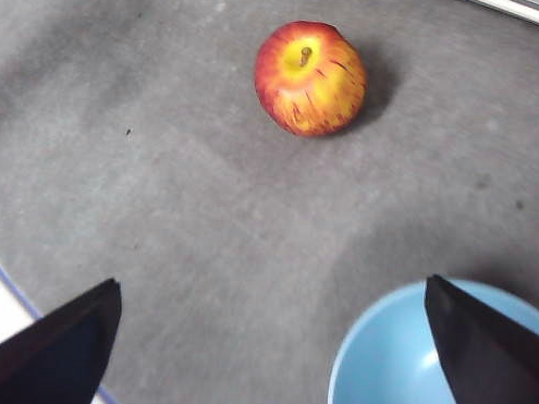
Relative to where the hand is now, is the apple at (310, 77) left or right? Right.
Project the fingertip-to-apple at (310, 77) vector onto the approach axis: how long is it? 8.1 in.
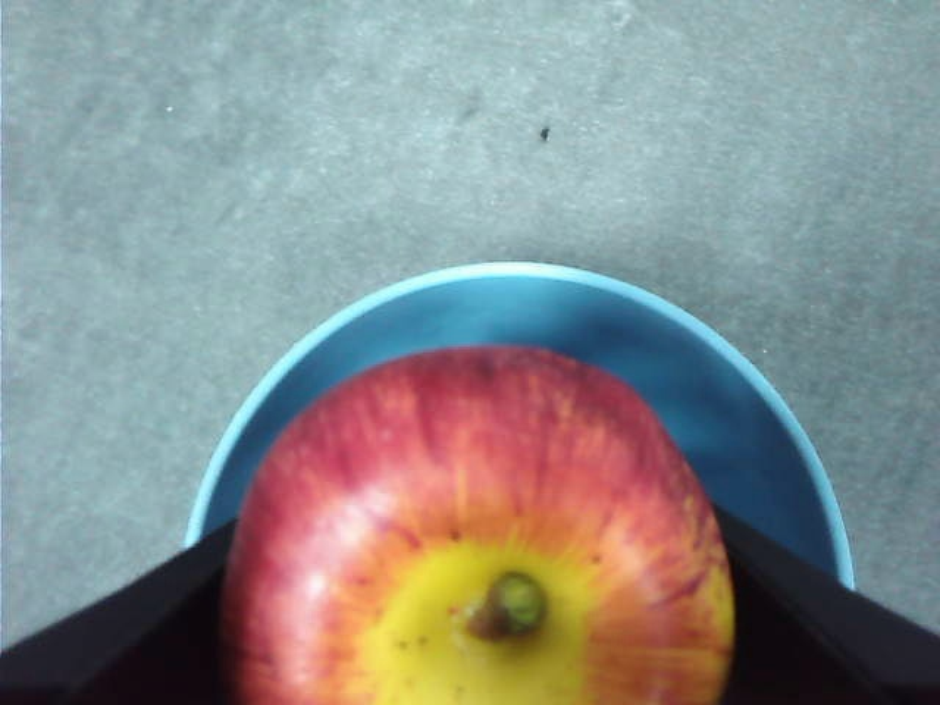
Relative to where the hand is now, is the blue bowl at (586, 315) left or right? Right.
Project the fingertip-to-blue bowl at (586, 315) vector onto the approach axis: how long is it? 1.2 in.
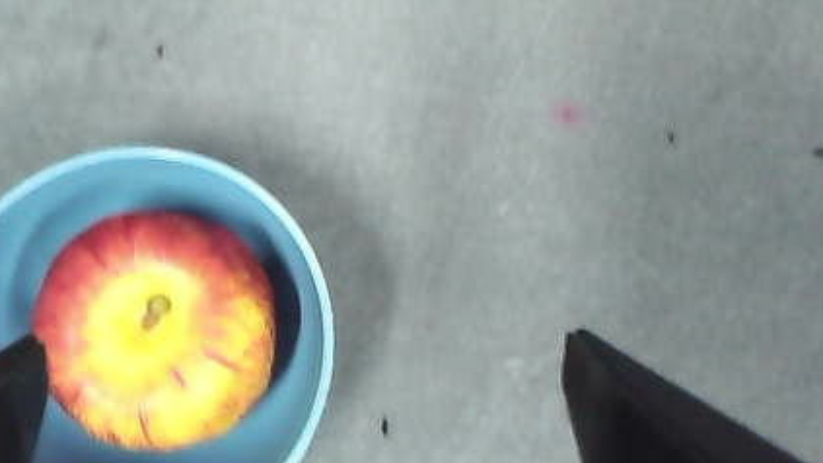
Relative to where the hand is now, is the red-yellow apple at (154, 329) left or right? Left.
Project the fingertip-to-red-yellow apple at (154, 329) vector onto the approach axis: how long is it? 4.2 in.
